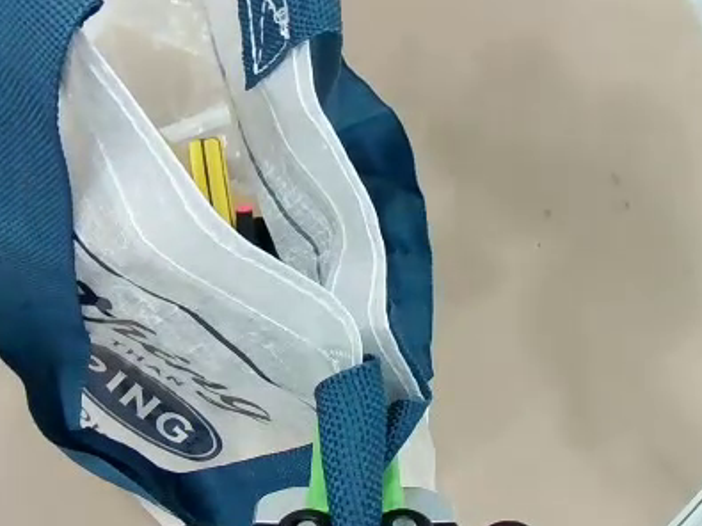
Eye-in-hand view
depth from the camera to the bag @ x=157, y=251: 11.4 centimeters
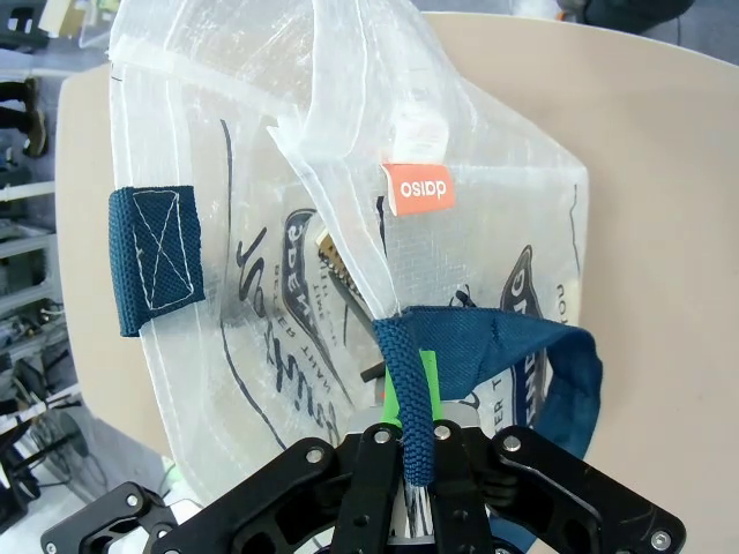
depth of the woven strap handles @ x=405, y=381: 10.8 centimeters
